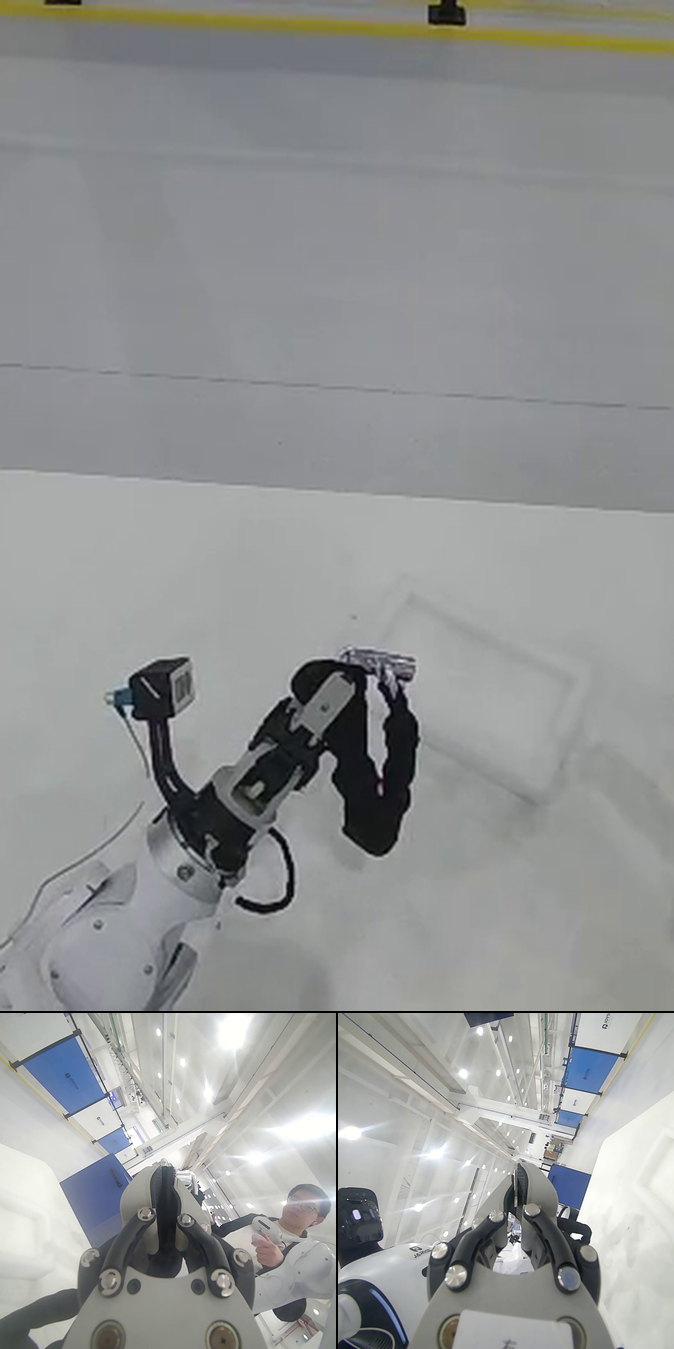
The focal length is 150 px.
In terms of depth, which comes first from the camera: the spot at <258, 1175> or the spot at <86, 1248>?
The spot at <86, 1248>.

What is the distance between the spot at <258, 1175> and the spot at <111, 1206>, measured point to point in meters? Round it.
6.2 m.

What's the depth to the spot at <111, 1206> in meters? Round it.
0.8 m.

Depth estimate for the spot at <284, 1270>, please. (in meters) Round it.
0.4 m.

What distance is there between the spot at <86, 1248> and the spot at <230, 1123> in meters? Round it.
6.3 m.

